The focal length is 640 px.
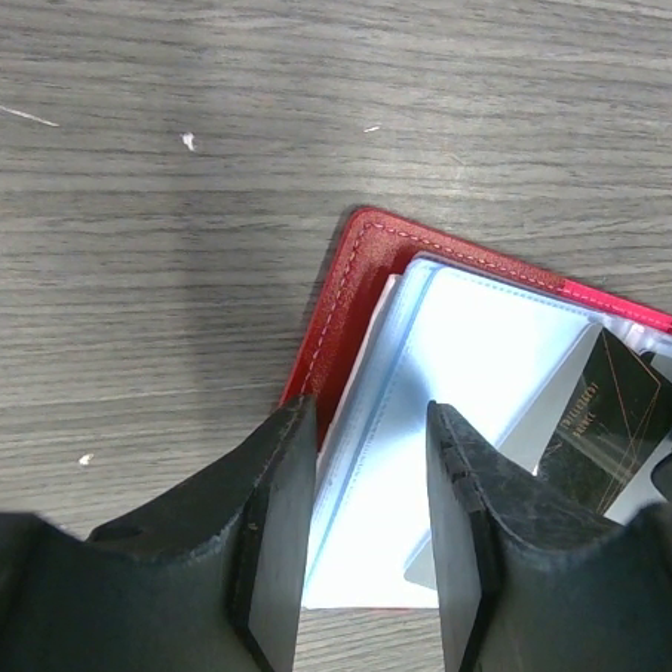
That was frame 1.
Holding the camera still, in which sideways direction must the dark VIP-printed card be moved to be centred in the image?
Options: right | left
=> left
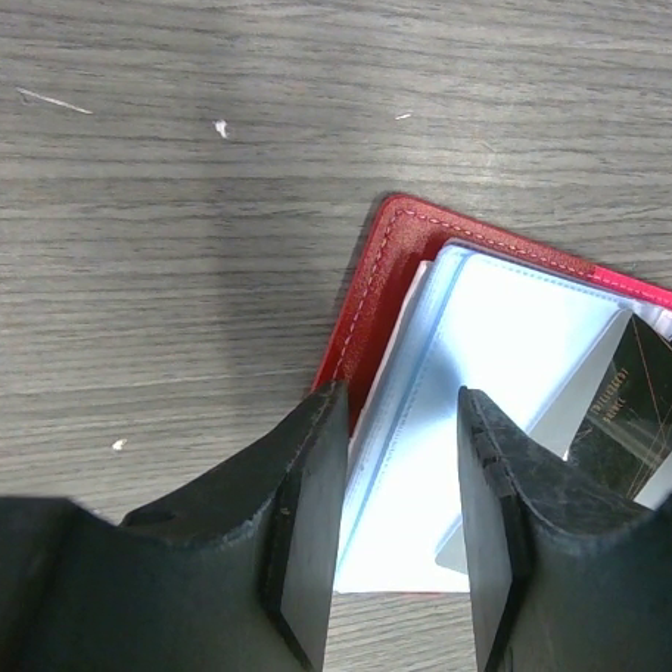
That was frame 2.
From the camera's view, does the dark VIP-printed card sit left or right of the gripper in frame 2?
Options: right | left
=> right
